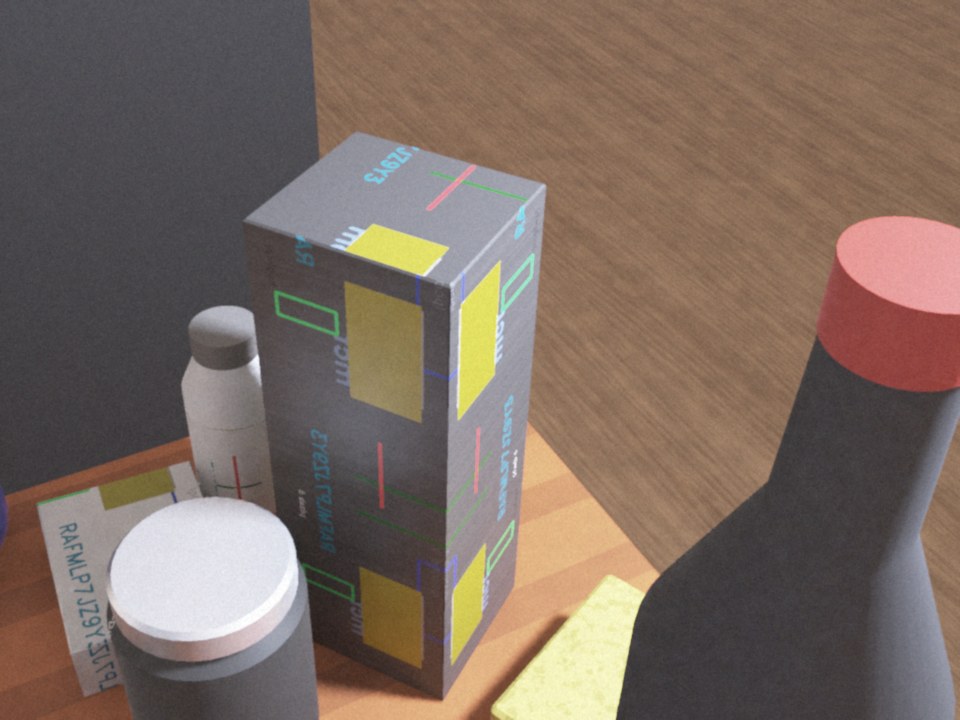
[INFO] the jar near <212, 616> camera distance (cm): 37.5
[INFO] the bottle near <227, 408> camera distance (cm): 50.3
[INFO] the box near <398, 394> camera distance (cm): 37.8
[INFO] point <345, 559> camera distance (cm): 44.8
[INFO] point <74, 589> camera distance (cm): 47.6
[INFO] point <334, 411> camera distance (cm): 39.9
